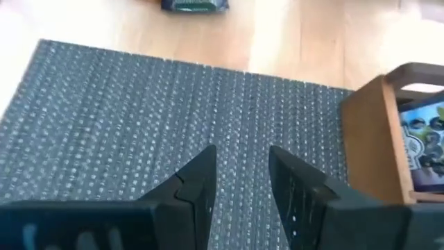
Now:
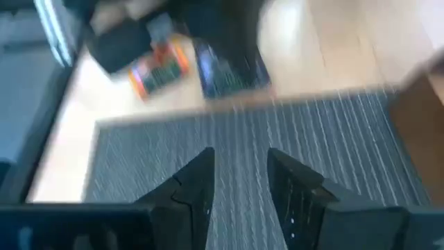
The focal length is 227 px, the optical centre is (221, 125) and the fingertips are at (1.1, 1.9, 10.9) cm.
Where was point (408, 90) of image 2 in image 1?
[362, 88]
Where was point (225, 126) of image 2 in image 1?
[191, 81]
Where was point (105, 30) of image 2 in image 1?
out of view
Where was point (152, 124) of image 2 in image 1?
[106, 50]
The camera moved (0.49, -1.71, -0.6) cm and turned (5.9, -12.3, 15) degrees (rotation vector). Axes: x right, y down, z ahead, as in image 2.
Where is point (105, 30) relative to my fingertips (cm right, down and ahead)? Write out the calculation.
Match in image 1: out of view, so can't triangulate
Depth by eye: about 11.2 cm
Right of the camera = (x - centre x) * depth / focal length = (105 - 221) * 11.2 / 227 = -5.7 cm
Down from the camera = (y - centre y) * depth / focal length = (30 - 125) * 11.2 / 227 = -4.7 cm
Offset = (right, down, depth) - fingertips = (-5.7, -4.7, 11.2) - (1.1, 1.9, 10.9) = (-6.8, -6.6, 0.3) cm
Would the fingertips close on that exact spot? no
